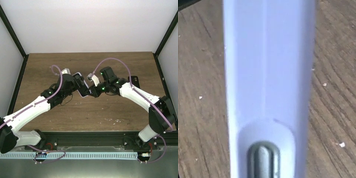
the surface at (223,77) range from camera - 39 cm
extra depth of the surface at (184,145) over the surface at (348,160) - 12 cm
closer one (the surface at (221,19), the surface at (349,170)) - the surface at (349,170)
nearer the camera, the surface at (328,14) or the surface at (309,146) - the surface at (309,146)
the surface at (223,77) to the surface at (349,170) dist - 21 cm
Distance (the surface at (328,14), the surface at (309,146)) - 16 cm
